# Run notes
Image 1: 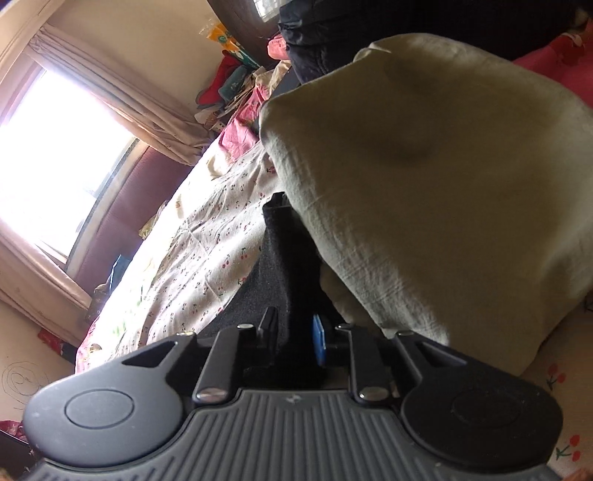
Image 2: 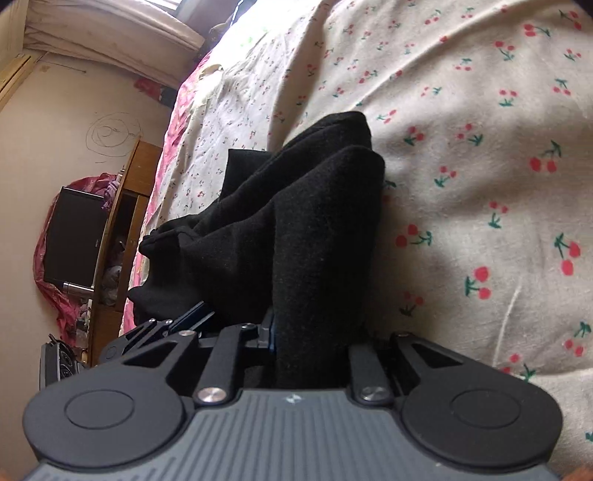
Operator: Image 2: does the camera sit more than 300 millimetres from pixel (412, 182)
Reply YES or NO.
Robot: NO
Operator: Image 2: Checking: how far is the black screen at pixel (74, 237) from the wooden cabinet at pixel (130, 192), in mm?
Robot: They're about 515 millimetres apart.
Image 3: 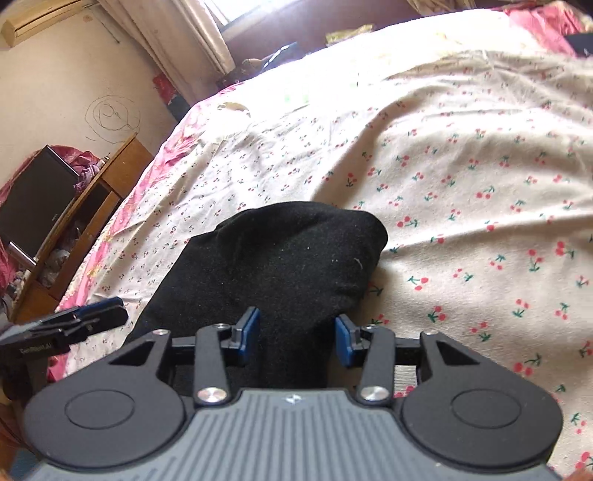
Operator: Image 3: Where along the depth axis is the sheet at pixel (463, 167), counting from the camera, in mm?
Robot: That's 217 millimetres.
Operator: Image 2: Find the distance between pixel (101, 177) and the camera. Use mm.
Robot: I'd estimate 1538 millimetres.
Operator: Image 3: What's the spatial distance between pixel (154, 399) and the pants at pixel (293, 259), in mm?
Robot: Estimated: 137 millimetres.
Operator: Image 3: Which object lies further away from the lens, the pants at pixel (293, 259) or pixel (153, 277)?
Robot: That's pixel (153, 277).
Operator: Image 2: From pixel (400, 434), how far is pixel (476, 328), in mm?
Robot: I get 70 millimetres.
